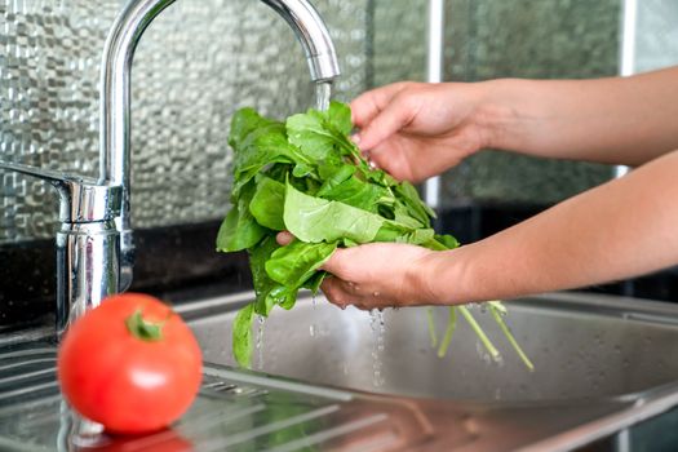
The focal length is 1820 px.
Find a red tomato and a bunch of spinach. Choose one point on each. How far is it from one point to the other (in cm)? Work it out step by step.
Red tomato: at (129, 364), depth ≈ 106.8 cm
Bunch of spinach: at (318, 213), depth ≈ 125.3 cm
Gap across the image ≈ 14.1 cm
Depth gap = 125.3 - 106.8 = 18.5 cm
Distance = √(gap across the image² + depth gap²) = √(14.1² + 18.5²) = 23.3 cm
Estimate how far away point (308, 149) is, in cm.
131.9
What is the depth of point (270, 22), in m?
1.668
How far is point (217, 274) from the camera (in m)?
1.607
